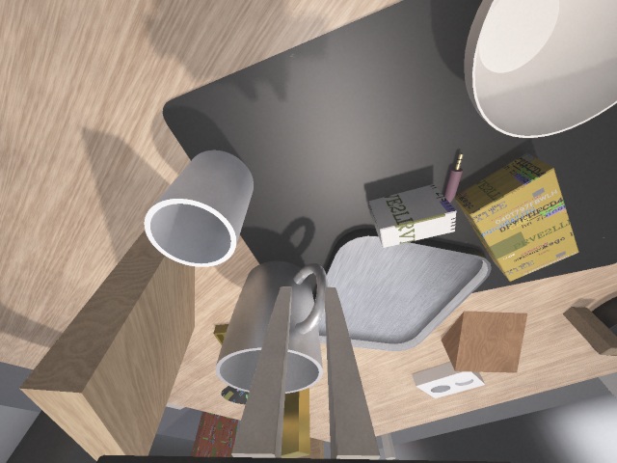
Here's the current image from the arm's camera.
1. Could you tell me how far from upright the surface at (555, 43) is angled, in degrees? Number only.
43
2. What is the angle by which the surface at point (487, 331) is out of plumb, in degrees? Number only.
59
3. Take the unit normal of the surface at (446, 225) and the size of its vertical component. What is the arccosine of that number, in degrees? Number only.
0
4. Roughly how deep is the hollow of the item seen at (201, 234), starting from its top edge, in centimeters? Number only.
7
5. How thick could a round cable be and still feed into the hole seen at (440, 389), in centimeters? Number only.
4
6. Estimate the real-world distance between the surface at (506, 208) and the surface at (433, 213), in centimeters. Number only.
7
